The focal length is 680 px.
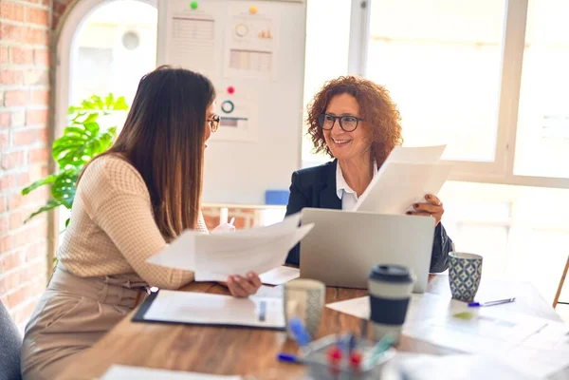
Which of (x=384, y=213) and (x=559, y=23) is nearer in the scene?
(x=384, y=213)

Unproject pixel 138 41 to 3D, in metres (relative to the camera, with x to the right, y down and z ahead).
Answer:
(-0.80, -0.82, 3.75)

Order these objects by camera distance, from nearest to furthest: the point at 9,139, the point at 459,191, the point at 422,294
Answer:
the point at 422,294
the point at 9,139
the point at 459,191

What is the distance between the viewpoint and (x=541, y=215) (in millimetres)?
3639

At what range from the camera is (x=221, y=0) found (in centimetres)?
304

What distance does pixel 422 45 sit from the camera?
10.6ft

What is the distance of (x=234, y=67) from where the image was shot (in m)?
3.06

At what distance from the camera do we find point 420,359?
1120mm

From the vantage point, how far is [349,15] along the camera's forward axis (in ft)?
10.8

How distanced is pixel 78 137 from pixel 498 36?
1.96 m

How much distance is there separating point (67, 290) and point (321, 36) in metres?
2.18

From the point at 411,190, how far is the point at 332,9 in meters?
1.87

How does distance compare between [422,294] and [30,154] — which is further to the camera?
[30,154]

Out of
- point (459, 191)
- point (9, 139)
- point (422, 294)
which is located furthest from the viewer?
point (459, 191)

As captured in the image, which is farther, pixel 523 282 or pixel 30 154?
pixel 30 154

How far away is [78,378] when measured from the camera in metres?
1.03

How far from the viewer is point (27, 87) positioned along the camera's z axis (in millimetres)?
3018

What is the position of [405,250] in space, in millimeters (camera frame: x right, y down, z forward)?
(281, 140, 1585)

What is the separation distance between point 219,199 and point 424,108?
107 centimetres

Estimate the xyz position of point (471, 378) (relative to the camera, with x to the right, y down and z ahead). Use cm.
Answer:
(29, 29, 106)

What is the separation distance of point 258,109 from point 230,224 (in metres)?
1.28

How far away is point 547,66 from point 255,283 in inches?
87.8

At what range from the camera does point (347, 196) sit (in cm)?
222
